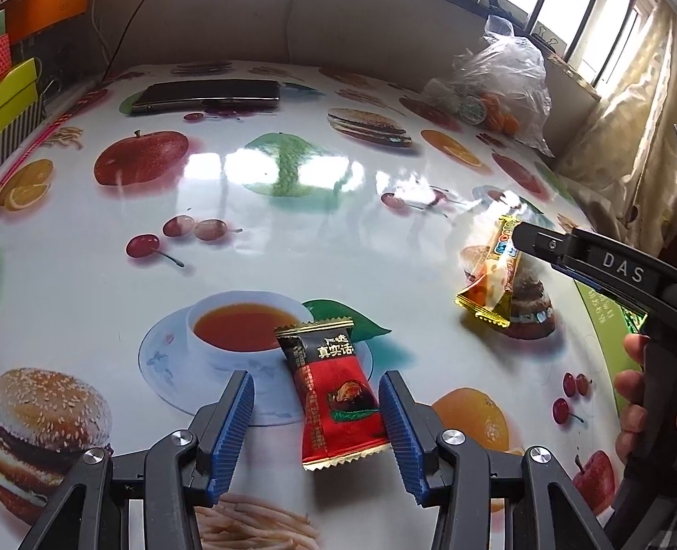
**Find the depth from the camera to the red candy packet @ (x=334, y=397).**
11.6 cm

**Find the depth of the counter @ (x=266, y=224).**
18.3 cm

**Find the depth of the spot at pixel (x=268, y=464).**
10.7 cm

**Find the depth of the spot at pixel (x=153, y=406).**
10.6 cm

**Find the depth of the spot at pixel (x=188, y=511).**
4.8 cm

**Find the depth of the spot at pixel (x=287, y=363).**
13.3 cm

